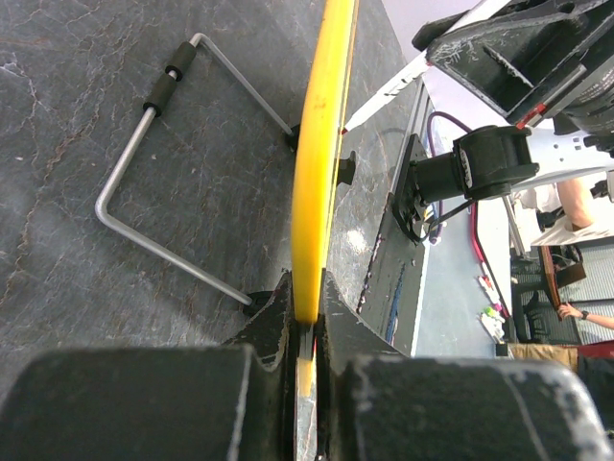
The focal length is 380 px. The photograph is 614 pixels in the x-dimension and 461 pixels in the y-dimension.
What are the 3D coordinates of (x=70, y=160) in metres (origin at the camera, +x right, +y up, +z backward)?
(-0.110, 0.032, -0.168)

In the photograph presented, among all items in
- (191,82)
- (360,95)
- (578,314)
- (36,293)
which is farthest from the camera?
(578,314)

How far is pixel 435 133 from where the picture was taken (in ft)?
2.404

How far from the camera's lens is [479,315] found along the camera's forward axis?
74.0 centimetres

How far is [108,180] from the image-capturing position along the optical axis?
181 millimetres

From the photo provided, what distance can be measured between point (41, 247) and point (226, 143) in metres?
0.132

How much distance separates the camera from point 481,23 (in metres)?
0.210

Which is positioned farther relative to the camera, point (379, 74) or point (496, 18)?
point (379, 74)

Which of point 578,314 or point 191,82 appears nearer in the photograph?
point 191,82

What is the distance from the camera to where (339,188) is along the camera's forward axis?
373mm

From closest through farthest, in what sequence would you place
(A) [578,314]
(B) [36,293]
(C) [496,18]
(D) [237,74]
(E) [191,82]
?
(B) [36,293] < (C) [496,18] < (E) [191,82] < (D) [237,74] < (A) [578,314]

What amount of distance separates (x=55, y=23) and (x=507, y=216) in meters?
1.346

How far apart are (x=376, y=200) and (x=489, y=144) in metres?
0.154

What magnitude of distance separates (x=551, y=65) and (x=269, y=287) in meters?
0.228

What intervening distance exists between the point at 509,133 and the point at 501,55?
0.252 metres

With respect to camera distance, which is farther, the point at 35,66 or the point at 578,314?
the point at 578,314

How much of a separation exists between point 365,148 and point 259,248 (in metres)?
0.238

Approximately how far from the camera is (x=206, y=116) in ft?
0.798

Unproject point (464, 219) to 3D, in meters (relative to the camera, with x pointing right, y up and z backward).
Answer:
(0.325, 0.025, -0.802)

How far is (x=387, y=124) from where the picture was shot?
1.722 feet

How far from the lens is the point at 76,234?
0.165 meters

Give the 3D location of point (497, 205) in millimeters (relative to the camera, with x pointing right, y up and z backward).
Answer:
(566, 81, -1149)

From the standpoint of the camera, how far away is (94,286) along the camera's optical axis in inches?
6.55
